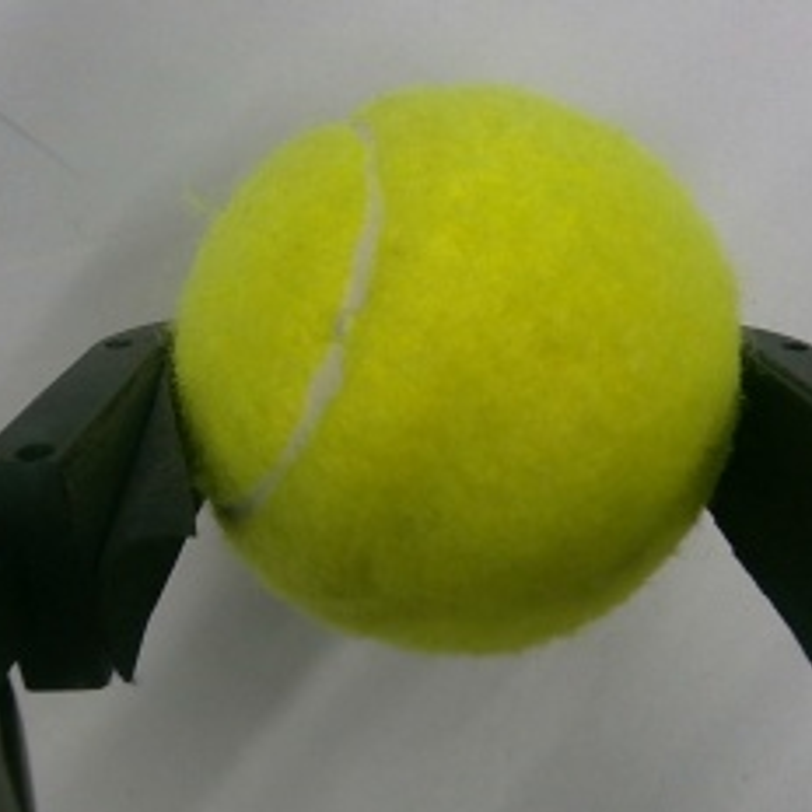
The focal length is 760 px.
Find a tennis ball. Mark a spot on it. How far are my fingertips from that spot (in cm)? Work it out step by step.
Where the fingertips would meet: pixel (446, 387), depth: about 10.8 cm
Tennis ball: pixel (456, 313), depth: about 6.4 cm
Forward = object depth - fingertip depth = 6.4 - 10.8 = -4.4 cm
Right of the fingertips: about -0.1 cm
Down from the fingertips: about -0.4 cm
Total distance = sqrt(forward^2 + right^2 + down^2) = sqrt((-4.4)^2 + (-0.1)^2 + (-0.4)^2) = 4.4 cm
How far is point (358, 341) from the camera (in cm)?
6.4
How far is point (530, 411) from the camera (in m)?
0.07
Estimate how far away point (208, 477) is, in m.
0.08
